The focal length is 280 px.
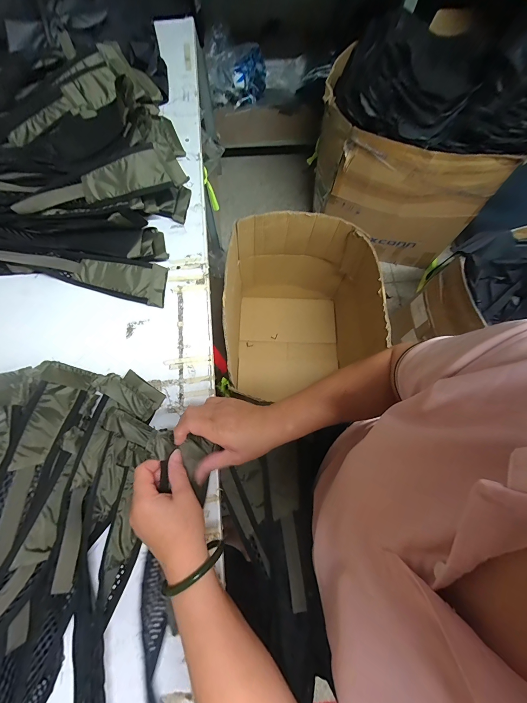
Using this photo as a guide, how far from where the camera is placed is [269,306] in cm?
125.8

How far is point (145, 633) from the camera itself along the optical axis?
1.209 ft

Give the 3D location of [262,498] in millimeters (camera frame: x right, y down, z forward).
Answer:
(-1, 240, 458)

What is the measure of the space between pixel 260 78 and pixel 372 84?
825mm

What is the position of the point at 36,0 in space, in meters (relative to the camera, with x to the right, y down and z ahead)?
(-0.468, -0.722, 0.580)

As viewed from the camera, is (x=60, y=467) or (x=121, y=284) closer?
(x=60, y=467)

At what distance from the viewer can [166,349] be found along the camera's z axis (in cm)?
50.2

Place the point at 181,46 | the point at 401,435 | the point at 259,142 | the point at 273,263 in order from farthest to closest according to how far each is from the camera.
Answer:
the point at 259,142 > the point at 273,263 > the point at 181,46 > the point at 401,435

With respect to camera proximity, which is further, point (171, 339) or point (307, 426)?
point (171, 339)

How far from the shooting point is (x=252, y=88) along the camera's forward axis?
1.31 m

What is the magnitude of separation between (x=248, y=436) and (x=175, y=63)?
2.945 feet

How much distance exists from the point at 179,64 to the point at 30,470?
0.92 m

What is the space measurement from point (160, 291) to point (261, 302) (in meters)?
0.77

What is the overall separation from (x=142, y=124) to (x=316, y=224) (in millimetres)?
552

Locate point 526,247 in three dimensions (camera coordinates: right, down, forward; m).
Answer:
(0.761, -0.300, 0.815)

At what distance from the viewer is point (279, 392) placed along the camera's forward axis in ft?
3.76

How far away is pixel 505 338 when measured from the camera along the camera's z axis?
0.22 metres

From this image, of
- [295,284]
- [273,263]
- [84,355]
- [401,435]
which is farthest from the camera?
[295,284]

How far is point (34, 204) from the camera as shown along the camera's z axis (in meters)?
0.48

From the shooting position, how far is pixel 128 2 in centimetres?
68.0

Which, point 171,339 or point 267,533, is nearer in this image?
point 267,533

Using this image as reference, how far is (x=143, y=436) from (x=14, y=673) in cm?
30.0

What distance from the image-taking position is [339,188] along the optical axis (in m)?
1.04
